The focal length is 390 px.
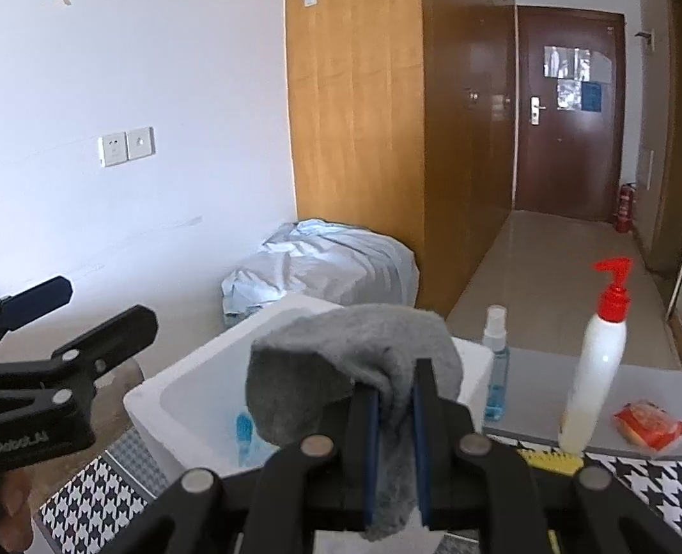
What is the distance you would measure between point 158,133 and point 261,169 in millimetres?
495

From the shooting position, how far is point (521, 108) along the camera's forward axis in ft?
10.324

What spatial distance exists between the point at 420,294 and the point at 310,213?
0.588m

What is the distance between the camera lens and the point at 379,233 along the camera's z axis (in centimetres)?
154.8

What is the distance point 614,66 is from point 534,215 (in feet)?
5.535

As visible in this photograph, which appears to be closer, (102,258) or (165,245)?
(102,258)

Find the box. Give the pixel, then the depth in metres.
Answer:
(163, 402), 0.223 metres

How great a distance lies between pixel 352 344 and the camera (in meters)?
0.108

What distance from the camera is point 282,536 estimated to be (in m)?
0.051

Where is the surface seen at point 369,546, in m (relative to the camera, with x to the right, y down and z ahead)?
(0.007, 0.107, 0.129)

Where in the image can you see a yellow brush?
(550, 463)

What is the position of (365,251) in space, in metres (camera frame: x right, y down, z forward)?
(0.087, -0.092, 1.413)

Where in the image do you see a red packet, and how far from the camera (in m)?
(649,425), 0.290 m

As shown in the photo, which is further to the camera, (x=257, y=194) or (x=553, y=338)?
(x=553, y=338)

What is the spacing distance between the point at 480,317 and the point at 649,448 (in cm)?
169.7

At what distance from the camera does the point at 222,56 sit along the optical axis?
3.841 ft

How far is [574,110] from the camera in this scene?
2873mm

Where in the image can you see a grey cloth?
(342, 364)

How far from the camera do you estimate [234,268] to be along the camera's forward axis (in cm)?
145.5

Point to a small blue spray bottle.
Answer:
[497,364]

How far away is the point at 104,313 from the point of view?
1011mm

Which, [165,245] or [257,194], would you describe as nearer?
[165,245]
